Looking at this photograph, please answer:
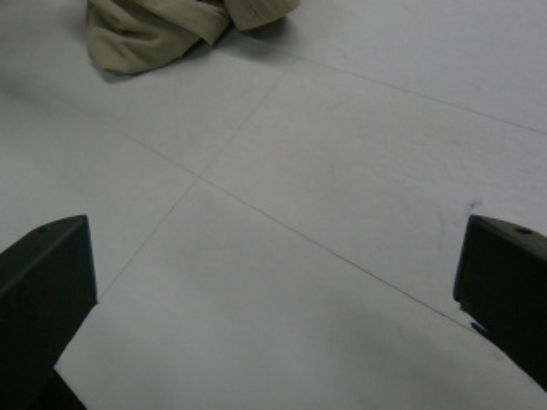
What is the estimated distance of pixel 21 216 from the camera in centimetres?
19.6

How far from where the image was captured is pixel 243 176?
7.26 inches

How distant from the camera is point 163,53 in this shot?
0.225 meters

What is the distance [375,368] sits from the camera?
136mm

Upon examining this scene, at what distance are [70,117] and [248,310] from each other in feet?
0.567

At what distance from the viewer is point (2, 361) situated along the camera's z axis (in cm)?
5.7

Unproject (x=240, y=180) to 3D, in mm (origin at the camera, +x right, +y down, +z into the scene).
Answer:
(-17, -12, 184)

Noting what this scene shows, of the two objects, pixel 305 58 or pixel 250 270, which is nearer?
pixel 250 270

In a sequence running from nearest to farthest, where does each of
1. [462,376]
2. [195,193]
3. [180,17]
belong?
[462,376], [195,193], [180,17]

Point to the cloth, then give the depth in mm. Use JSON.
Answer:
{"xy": [158, 26], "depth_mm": 216}

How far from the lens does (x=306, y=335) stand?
145mm

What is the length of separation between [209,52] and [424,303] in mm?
187

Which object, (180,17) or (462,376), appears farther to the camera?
(180,17)

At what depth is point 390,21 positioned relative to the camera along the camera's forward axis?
0.711 feet

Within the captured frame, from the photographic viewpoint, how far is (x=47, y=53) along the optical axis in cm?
26.4

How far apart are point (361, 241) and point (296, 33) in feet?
0.454

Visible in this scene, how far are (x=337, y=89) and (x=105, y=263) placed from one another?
0.487 ft

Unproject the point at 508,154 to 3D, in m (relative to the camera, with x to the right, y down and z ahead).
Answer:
(0.100, -0.022, 0.168)
